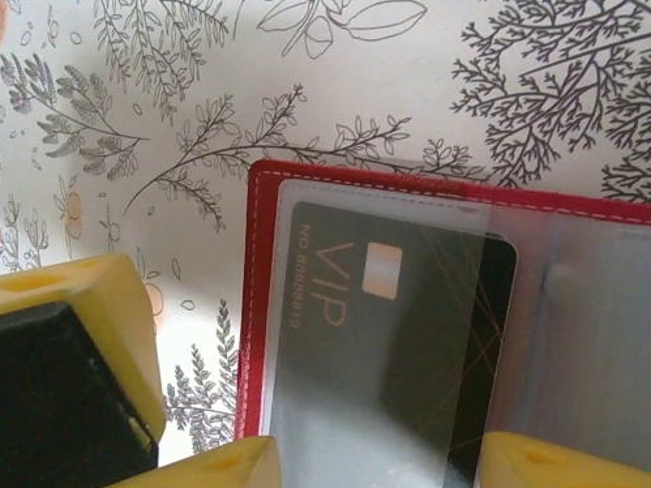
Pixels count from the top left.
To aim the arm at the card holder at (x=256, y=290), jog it 0.032 metres to the left and 0.007 metres up.
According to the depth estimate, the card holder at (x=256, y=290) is 0.137 metres from the camera.
